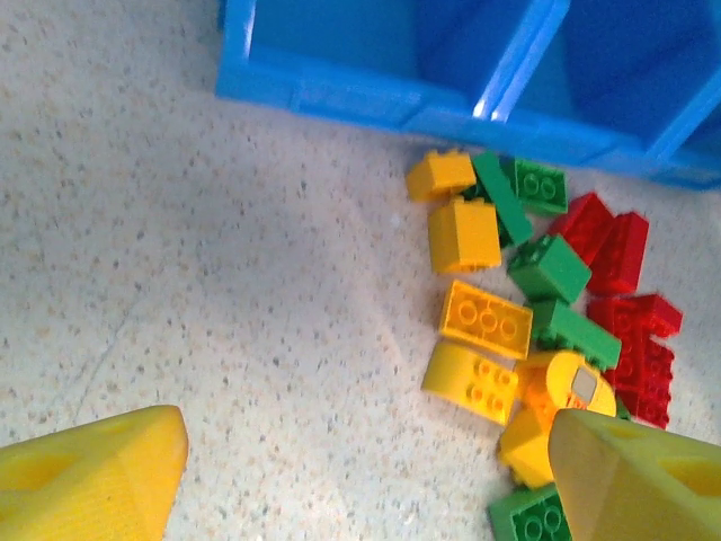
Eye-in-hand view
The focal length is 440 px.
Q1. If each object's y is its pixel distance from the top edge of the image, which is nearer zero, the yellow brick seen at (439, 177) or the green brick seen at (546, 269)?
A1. the yellow brick

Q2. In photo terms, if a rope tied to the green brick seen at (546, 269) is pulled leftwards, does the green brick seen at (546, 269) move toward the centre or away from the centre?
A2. toward the centre

